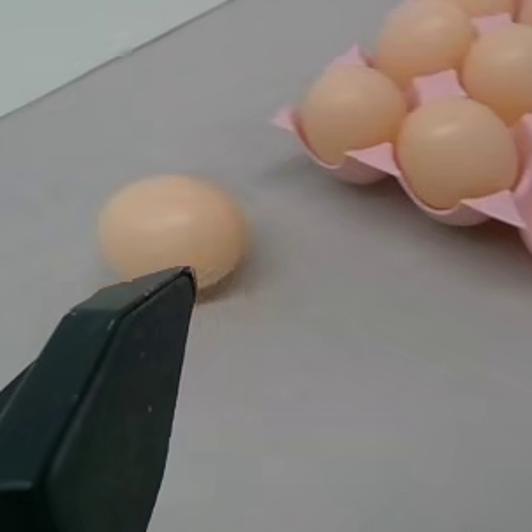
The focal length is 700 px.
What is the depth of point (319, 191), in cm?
26.0
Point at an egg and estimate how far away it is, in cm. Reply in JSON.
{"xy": [171, 226], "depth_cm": 20.5}
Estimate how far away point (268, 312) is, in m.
0.222
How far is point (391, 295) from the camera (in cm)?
22.6
